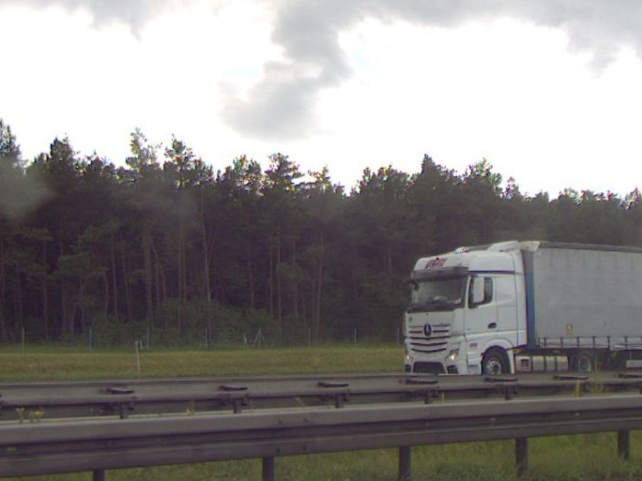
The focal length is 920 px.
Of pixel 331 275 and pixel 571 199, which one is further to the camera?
pixel 571 199

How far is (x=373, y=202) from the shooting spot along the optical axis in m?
61.8

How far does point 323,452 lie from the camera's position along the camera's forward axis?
8367mm

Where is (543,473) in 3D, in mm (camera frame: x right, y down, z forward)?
(1876, 1911, 7966)

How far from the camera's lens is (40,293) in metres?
56.5

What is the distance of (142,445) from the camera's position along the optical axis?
587 cm

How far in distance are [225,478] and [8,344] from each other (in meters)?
42.0

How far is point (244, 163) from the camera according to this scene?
6097 cm

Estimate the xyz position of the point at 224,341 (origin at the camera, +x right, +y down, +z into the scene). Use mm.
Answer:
(-5596, 5606, 52629)

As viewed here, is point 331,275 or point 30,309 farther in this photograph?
point 331,275

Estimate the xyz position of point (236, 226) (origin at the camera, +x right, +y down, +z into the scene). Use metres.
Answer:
(-5.39, -0.86, 57.76)

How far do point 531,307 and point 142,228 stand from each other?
31271mm

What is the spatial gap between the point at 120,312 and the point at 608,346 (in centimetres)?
4282

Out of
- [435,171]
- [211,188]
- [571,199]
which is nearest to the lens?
[211,188]

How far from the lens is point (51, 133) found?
189ft

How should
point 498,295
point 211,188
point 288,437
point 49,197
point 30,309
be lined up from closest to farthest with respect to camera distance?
point 288,437
point 498,295
point 211,188
point 49,197
point 30,309

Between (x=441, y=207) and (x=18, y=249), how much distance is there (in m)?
31.6

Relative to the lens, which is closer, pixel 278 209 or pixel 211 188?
pixel 211 188

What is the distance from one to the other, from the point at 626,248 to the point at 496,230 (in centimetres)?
3968

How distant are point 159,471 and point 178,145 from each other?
4724cm

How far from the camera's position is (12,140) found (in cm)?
5409

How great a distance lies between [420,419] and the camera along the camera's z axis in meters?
7.29

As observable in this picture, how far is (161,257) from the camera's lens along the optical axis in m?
63.1
